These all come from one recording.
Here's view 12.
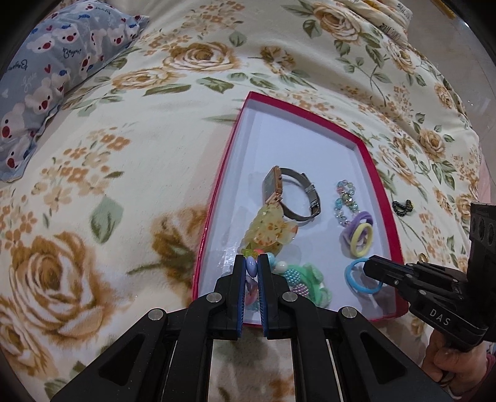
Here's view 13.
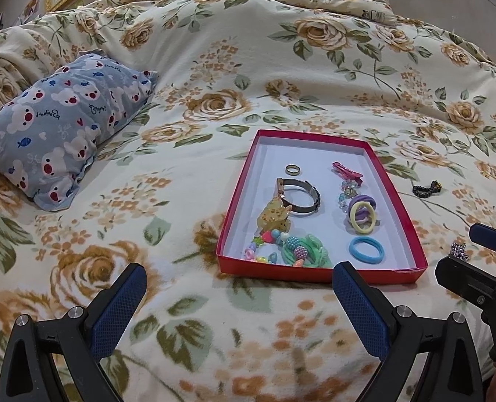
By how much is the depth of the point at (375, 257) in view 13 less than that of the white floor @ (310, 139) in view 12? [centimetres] 5.9 centimeters
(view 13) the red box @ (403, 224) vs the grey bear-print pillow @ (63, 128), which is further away The grey bear-print pillow
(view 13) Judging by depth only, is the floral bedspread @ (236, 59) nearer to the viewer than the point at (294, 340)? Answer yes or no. No
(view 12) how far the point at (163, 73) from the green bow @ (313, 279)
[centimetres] 46.1 centimeters
